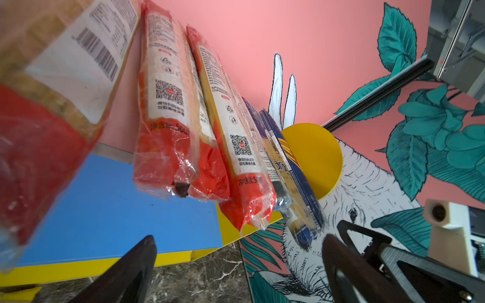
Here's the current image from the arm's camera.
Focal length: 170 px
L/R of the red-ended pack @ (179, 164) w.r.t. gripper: left
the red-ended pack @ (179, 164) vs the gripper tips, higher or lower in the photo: higher
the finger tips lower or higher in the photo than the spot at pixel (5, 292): higher
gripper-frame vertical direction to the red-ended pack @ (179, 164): up
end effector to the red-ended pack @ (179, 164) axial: 39 millimeters
